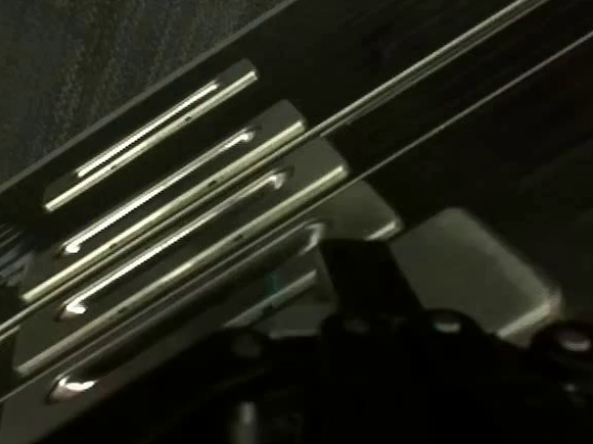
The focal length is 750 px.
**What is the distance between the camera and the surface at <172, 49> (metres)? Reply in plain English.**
The surface at <172, 49> sits 0.93 metres from the camera.

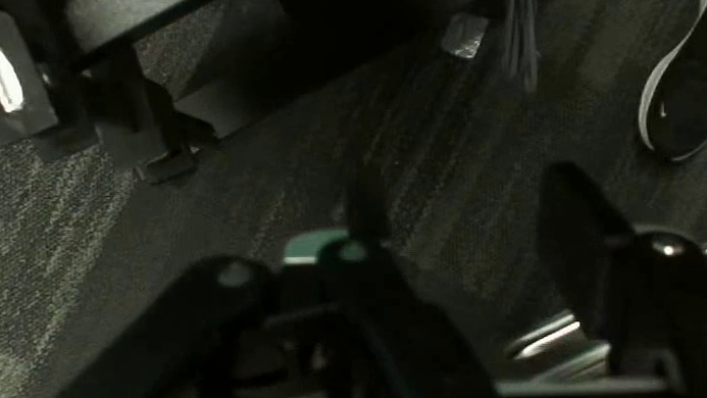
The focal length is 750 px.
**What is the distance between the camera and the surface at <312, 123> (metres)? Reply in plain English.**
The surface at <312, 123> sits 1.14 metres from the camera.

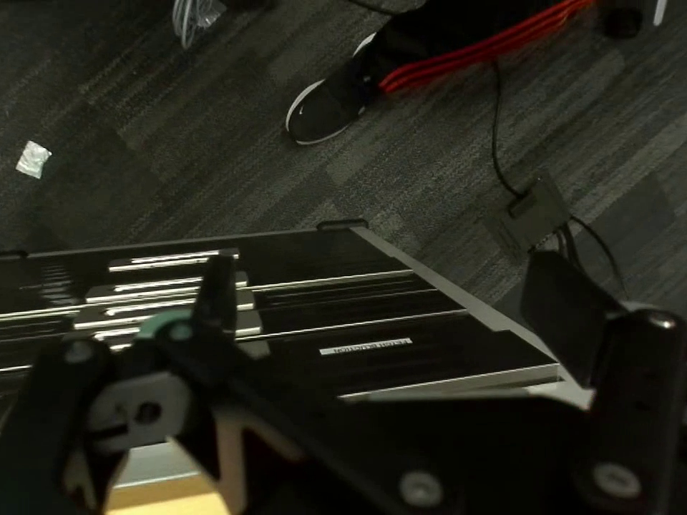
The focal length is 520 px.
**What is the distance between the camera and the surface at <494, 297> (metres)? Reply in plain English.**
The surface at <494, 297> sits 1.36 metres from the camera.

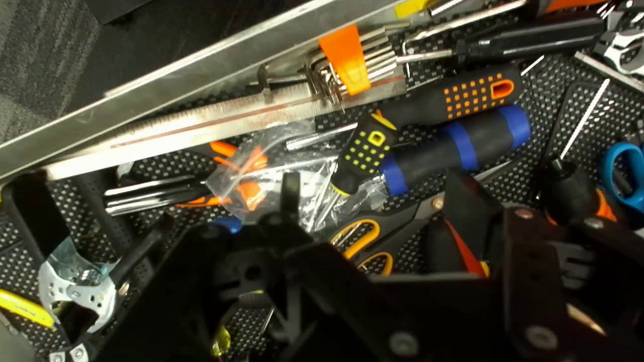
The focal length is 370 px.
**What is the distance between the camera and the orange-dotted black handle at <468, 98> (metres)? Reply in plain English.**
The orange-dotted black handle at <468, 98> sits 0.31 metres from the camera.

